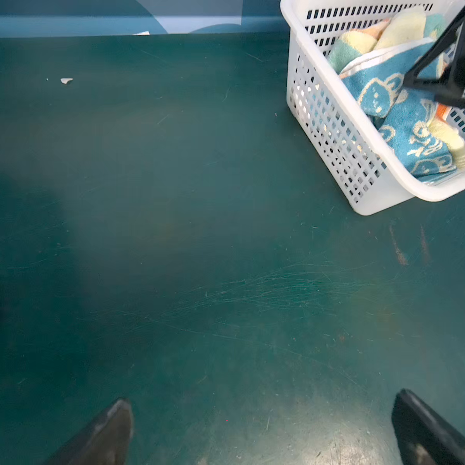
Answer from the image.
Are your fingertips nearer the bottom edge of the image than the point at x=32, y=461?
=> No.
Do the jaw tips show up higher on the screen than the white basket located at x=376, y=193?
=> No.
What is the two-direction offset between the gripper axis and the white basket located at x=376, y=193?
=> The offset is 125 mm to the right and 16 mm up.
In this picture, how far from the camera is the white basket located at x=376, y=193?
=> Estimated at 273 mm.
